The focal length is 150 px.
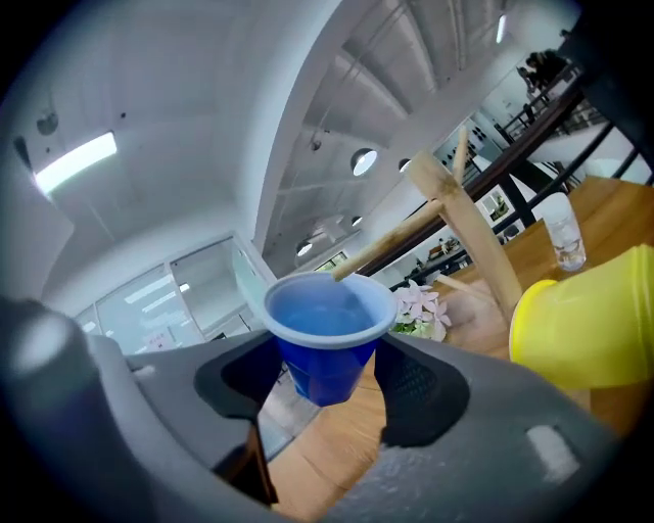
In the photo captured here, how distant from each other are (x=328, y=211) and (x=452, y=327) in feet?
20.494

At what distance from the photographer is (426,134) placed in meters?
3.956

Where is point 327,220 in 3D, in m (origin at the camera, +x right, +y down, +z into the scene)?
(0.005, -1.189, 5.056)

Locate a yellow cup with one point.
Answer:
(588, 332)

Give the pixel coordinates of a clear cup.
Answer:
[561,230]

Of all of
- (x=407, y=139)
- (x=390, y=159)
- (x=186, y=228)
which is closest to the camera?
(x=186, y=228)

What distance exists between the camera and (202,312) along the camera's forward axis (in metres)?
3.377

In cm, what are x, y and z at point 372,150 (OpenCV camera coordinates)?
(69.2, -161.4, 205.1)

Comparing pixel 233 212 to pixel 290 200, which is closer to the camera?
pixel 233 212

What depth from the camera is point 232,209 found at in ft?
6.640

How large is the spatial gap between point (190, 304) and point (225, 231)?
10.431 ft

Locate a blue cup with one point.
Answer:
(329, 327)

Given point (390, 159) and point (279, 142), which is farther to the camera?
point (390, 159)

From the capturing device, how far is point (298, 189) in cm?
375.5

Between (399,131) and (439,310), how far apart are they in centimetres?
668.0

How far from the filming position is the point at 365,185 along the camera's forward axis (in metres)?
6.301

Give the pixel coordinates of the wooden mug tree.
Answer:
(464, 220)

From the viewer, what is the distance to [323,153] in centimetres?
341.2

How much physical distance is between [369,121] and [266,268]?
450.1 centimetres

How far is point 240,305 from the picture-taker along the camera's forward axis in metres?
3.976

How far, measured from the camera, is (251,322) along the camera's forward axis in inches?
159.58
